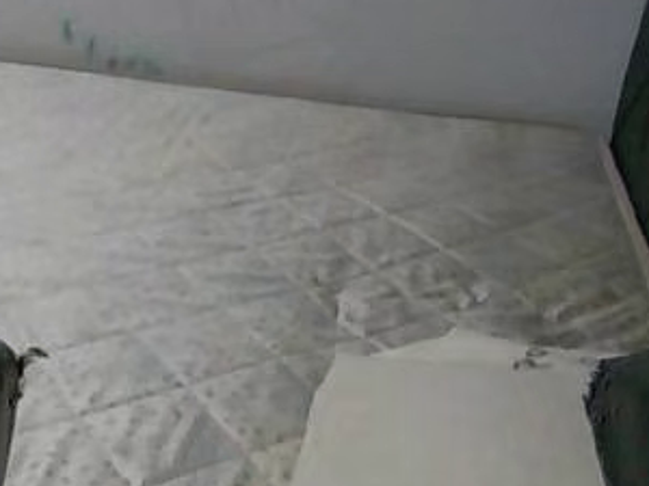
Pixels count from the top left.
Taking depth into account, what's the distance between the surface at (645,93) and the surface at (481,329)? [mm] 466 millimetres
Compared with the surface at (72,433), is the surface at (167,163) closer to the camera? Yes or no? no
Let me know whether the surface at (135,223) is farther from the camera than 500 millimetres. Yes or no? yes
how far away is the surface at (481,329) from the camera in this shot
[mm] 854 millimetres
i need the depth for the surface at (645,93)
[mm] 1152 millimetres
